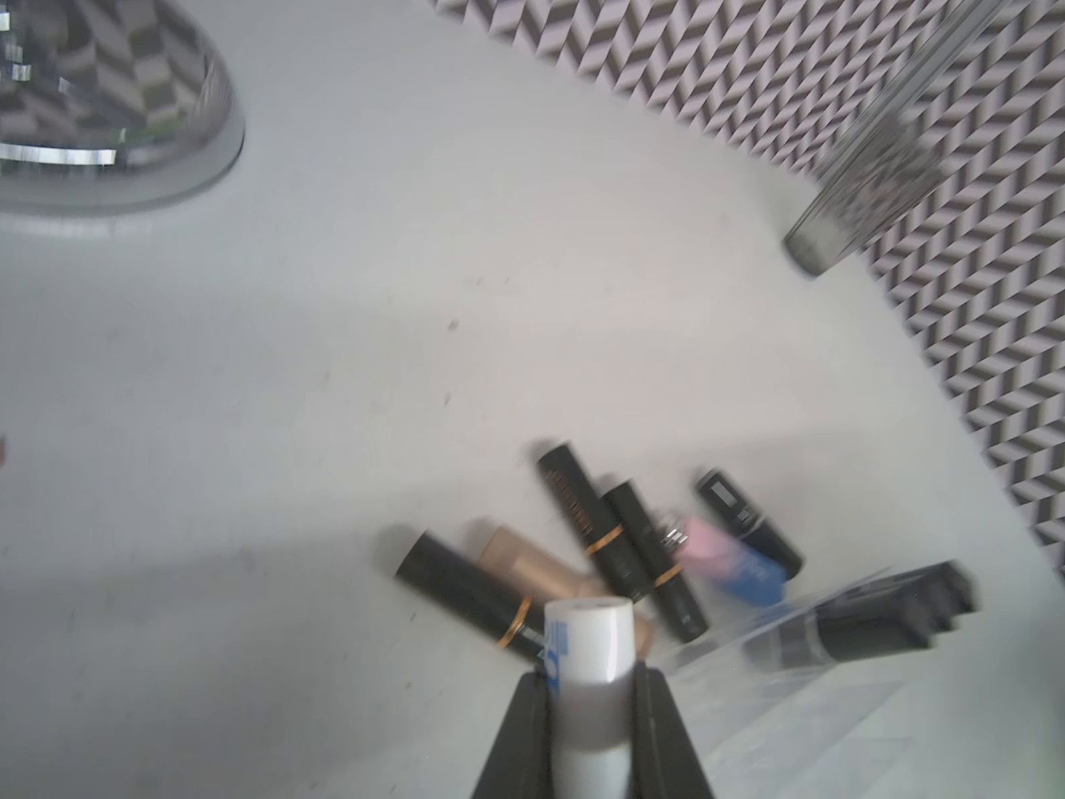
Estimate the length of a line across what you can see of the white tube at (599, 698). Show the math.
Real span ≈ 1.6 cm
Opposite edges: (551, 698), (631, 698)
Apparent span = 631 - 551 = 80 px
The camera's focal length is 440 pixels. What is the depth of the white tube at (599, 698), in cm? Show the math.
Distance = focal length × real span / apparent span = 440 × 1.6 / 80 = 8.8 cm
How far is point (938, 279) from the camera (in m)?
0.619
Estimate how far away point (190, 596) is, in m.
0.150
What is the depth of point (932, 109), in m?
0.614
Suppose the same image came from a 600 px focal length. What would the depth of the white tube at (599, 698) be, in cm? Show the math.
Distance = focal length × real span / apparent span = 600 × 1.6 / 80 = 12.0 cm
